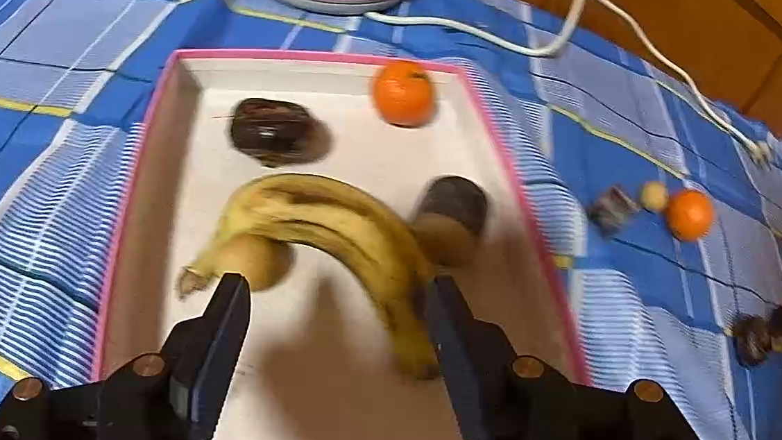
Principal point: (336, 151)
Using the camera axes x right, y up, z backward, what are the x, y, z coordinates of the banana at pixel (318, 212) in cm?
(-0.8, -1.8, -18.3)
